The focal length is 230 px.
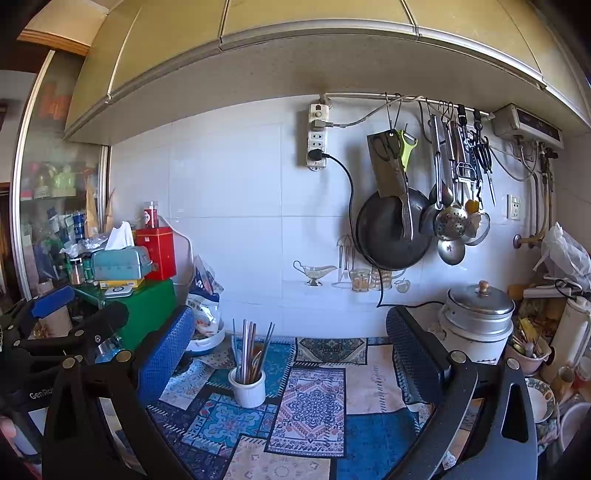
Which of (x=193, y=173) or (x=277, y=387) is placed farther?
(x=193, y=173)

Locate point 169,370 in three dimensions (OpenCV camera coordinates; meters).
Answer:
(-0.052, 0.055, 0.078)

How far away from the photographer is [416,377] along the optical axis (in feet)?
0.236

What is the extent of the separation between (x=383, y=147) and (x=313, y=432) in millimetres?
731

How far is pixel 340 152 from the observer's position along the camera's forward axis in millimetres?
620

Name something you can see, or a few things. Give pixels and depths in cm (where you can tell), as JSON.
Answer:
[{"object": "plate", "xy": [541, 398]}, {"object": "patterned cloth", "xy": [314, 406], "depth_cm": 48.7}, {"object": "hanging pan", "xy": [393, 230], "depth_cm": 55.1}, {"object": "white cup", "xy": [247, 390], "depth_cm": 45.7}, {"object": "rice cooker", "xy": [476, 321], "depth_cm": 39.4}]

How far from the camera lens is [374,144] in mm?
535

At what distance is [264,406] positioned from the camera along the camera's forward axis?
48.5 cm

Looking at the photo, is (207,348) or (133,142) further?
(133,142)

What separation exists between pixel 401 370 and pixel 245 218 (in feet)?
2.326

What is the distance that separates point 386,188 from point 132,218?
3.236 feet

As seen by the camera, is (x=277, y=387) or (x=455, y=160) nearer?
(x=455, y=160)

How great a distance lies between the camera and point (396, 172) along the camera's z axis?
0.513 m

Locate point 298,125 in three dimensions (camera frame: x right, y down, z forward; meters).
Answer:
(0.030, -0.362, 0.632)

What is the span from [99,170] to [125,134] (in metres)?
0.257

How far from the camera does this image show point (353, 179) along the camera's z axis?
0.626 m

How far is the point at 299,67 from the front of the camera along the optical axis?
17.31 inches

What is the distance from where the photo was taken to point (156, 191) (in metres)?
0.778
